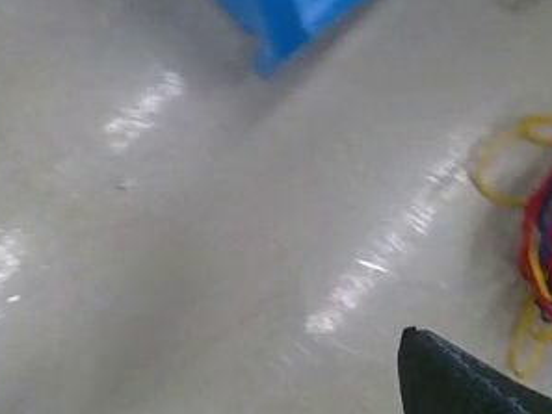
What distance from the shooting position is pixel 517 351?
29.8 cm

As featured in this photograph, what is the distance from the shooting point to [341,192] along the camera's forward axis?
0.288 m

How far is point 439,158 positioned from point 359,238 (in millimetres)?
46

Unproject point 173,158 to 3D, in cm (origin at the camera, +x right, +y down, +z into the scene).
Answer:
(-4.0, -1.8, 27.8)

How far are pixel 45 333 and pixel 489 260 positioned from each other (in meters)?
0.177

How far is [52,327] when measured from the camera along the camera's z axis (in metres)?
0.269

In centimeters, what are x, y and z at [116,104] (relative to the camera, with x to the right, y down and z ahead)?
(-6.1, -3.9, 27.5)

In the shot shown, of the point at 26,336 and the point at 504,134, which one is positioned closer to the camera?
the point at 26,336

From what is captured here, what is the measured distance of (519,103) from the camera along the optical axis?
11.84 inches

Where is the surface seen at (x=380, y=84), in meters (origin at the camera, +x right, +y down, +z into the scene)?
(0.041, -0.048, 0.292)

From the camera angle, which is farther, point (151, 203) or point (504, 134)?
point (504, 134)

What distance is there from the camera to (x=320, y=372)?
0.285 meters

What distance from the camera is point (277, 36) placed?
0.722 ft

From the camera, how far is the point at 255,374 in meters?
0.281

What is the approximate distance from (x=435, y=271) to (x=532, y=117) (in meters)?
0.074

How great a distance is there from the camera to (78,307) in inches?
10.66

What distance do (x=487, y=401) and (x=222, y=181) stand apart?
0.188 m

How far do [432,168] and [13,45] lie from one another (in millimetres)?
169

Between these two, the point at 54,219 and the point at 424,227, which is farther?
the point at 424,227

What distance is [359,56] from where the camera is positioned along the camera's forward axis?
291 mm

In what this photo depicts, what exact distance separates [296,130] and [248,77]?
28 millimetres
